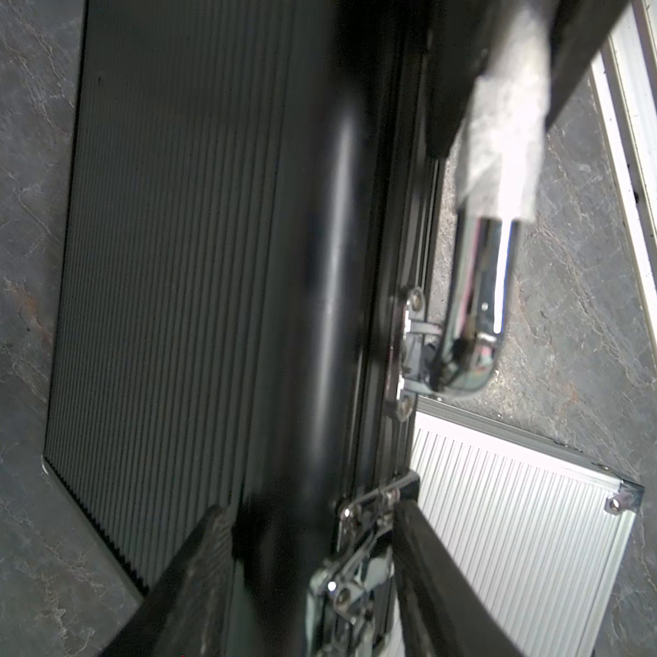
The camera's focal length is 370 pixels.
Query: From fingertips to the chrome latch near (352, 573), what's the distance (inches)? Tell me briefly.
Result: About 0.5 inches straight-line.
